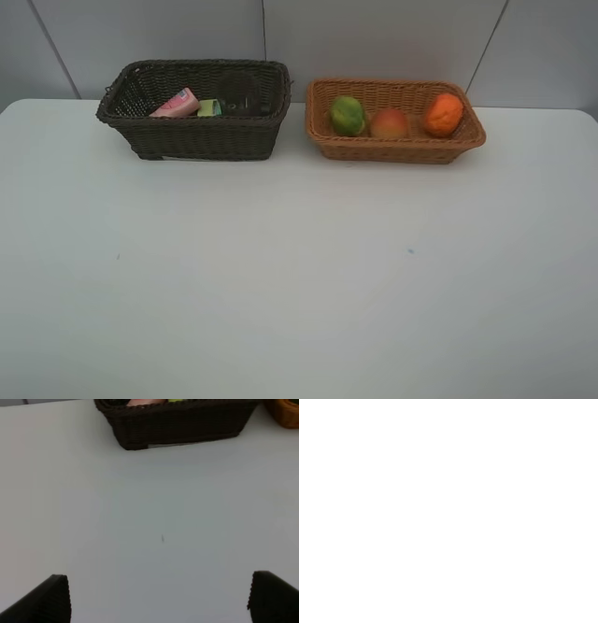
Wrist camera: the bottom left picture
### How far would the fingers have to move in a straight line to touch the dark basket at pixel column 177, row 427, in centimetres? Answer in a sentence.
The gap between the jaw tips and the dark basket at pixel column 177, row 427 is about 41.4 centimetres.

